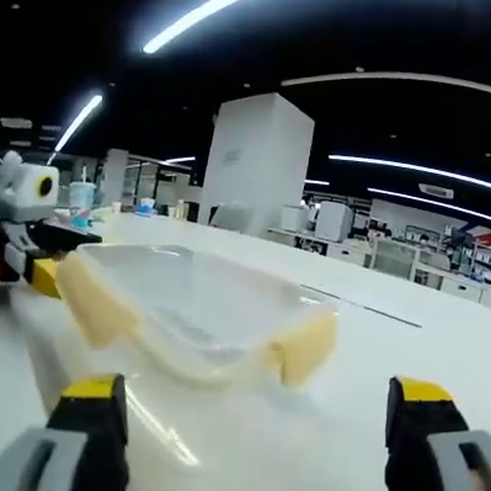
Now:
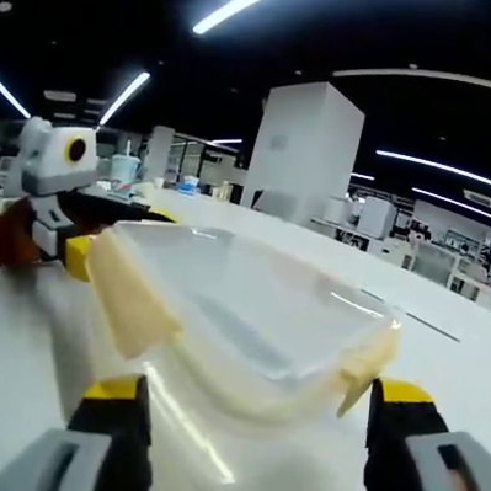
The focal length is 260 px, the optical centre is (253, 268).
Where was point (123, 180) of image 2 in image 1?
[82, 206]
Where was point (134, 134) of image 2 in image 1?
[89, 159]
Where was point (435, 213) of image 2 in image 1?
[392, 210]
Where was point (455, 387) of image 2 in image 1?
[419, 364]
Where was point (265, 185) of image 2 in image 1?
[220, 200]
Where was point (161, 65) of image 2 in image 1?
[113, 87]
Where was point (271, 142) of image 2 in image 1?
[224, 157]
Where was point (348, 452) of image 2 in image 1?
[312, 429]
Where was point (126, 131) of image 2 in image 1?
[81, 156]
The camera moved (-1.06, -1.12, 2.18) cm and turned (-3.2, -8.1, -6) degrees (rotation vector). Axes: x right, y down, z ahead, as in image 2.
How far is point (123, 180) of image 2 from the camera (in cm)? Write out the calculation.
In image 1: (82, 206)
Lens distortion: too large to triangulate
Depth by eye ≈ 71.7 cm
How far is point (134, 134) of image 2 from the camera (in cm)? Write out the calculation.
In image 1: (89, 159)
Lens distortion: too large to triangulate
Depth by eye ≈ 549.5 cm
